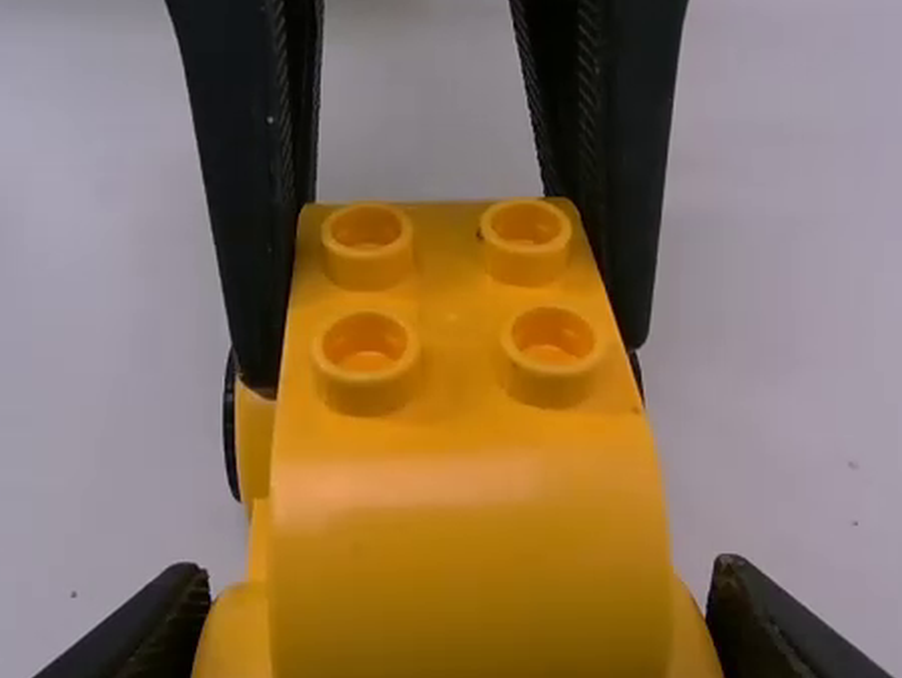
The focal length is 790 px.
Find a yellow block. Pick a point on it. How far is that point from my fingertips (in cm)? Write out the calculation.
Where the fingertips would meet: pixel (457, 606), depth ≈ 9.5 cm
Yellow block: pixel (470, 568), depth ≈ 6.4 cm
Ahead = object depth − fingertip depth = 6.4 − 9.5 = -3.1 cm
Right of the fingertips ≈ 0.1 cm
Down from the fingertips ≈ -1.5 cm
Distance = √(ahead² + right² + down²) = √((-3.1)² + 0.1² + (-1.5)²) = 3.4 cm
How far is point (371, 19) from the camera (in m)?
0.245
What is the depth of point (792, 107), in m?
0.214
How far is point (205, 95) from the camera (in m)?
0.074
